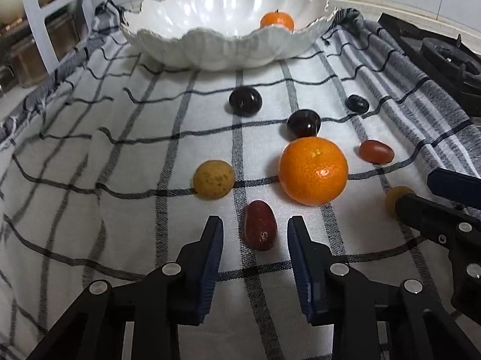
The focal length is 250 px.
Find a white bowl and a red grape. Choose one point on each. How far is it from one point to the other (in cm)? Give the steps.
White bowl: pixel (176, 44), depth: about 20.5 cm
Red grape: pixel (260, 225), depth: about 13.7 cm
Offset in the image plane: about 16.2 cm
Depth offset = 20.5 - 13.7 = 6.8 cm
Distance = sqrt(offset in the image plane^2 + depth offset^2) = sqrt(16.2^2 + 6.8^2) = 17.6 cm
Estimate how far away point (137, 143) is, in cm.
19.7
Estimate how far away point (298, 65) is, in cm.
27.8
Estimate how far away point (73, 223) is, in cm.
14.5
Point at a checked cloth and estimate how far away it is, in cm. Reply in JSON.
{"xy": [55, 208], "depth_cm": 15.3}
